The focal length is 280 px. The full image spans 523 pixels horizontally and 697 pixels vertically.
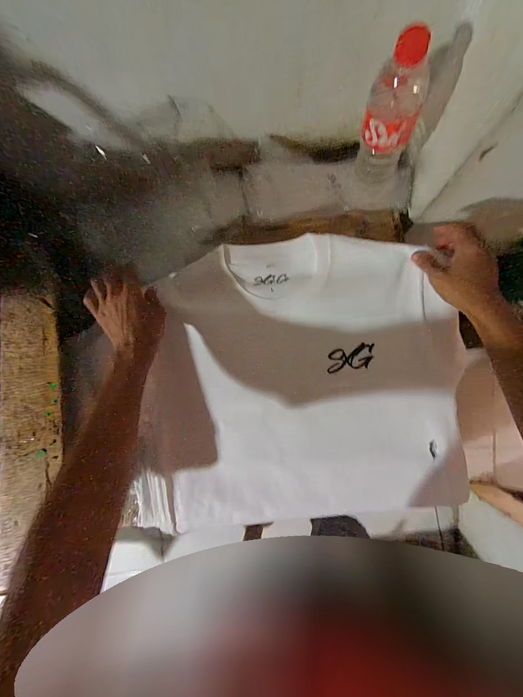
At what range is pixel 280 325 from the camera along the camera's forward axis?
1.488ft

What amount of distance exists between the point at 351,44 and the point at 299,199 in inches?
7.92

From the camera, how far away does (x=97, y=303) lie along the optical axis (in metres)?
0.373

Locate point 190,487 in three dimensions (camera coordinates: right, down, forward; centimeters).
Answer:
(-11.6, 22.6, 45.3)

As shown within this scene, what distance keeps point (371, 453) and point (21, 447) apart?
19.30 inches

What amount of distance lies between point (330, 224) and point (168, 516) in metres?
0.568

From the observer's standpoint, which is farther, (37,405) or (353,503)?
(353,503)

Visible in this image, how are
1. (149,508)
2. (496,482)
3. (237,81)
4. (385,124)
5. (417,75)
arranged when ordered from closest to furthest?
(417,75), (385,124), (237,81), (149,508), (496,482)

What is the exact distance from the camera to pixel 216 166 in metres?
0.471

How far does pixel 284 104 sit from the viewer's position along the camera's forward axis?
0.439m

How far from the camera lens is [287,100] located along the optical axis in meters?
0.436

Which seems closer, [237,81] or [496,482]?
[237,81]

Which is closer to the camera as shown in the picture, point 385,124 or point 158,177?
point 385,124

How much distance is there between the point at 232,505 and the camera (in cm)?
45.4

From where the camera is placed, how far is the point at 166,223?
1.606ft

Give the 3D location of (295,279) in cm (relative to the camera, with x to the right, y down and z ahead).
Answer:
(5.5, -11.2, 45.2)

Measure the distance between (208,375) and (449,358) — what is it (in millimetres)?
369

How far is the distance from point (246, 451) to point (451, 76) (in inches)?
23.67

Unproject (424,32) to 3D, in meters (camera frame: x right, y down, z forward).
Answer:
(0.159, -0.309, 0.271)

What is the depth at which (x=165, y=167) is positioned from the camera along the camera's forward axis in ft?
1.510

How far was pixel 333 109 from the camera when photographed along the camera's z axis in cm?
43.9

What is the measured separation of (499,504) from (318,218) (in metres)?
1.351

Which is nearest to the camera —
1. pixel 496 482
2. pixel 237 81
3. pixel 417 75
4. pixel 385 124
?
pixel 417 75
